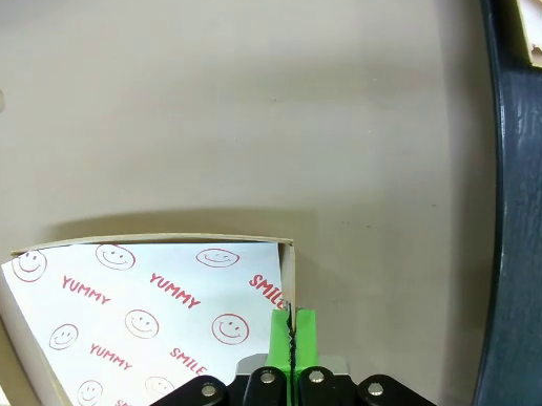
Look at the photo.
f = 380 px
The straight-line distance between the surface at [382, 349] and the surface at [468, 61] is 5.5 inches.
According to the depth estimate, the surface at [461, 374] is 6.7 inches from the camera.
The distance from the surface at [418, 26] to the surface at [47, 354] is 9.2 inches.
